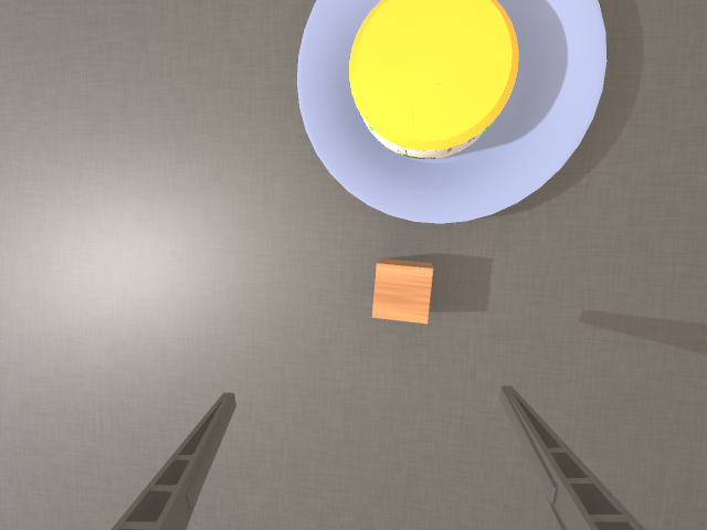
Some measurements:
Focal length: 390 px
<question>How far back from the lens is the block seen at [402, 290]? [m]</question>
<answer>0.219m</answer>
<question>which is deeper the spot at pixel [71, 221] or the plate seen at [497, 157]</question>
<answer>the spot at pixel [71, 221]</answer>
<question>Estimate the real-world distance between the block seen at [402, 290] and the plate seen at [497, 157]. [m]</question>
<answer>0.095m</answer>
